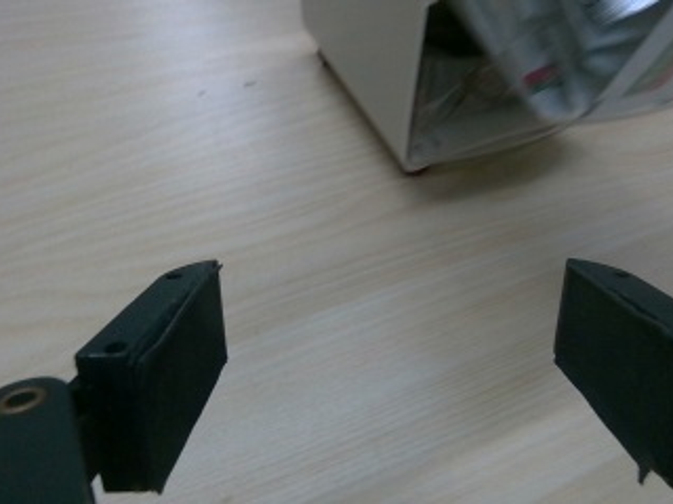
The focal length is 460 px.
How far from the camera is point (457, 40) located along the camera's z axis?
7.60 inches

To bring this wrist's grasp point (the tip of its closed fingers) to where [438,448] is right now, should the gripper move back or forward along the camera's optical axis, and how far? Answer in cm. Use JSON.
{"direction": "forward", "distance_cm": 6.1}

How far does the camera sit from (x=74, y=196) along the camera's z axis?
9.94 inches

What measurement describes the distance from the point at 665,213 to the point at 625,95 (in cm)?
14.6

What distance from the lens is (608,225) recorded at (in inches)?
9.40

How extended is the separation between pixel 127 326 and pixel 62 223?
0.660ft

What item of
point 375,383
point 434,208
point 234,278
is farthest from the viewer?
point 434,208

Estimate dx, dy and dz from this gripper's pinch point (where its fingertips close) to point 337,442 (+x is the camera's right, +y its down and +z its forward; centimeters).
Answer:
(-1.4, 6.6, 6.3)

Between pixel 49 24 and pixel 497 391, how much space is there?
1.353 feet

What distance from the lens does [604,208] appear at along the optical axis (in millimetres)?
246

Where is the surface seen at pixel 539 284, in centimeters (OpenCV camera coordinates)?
(9.8, 1.6, 21.7)

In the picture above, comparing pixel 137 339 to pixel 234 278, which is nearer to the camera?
pixel 137 339

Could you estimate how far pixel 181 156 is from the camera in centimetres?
27.1

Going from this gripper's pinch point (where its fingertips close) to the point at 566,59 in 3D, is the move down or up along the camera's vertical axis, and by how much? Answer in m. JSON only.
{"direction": "up", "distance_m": 0.063}

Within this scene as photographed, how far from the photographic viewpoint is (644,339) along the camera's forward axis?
7.3 centimetres

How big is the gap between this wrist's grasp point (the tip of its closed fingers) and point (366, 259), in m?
0.11

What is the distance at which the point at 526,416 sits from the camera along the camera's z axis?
0.591 feet

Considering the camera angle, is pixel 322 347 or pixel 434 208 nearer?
pixel 322 347

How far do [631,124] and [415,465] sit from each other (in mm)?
260

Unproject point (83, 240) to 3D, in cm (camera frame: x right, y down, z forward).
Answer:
(-12.7, -0.6, 23.4)

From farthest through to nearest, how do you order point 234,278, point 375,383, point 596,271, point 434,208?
point 434,208
point 234,278
point 375,383
point 596,271

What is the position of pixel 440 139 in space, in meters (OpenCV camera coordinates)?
(0.054, -0.058, 0.234)

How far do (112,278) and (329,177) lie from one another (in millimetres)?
123

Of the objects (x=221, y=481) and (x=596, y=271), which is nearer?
(x=596, y=271)

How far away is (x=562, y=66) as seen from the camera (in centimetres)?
13.1

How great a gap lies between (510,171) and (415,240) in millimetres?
80

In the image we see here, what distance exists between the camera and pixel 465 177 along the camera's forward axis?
10.27 inches
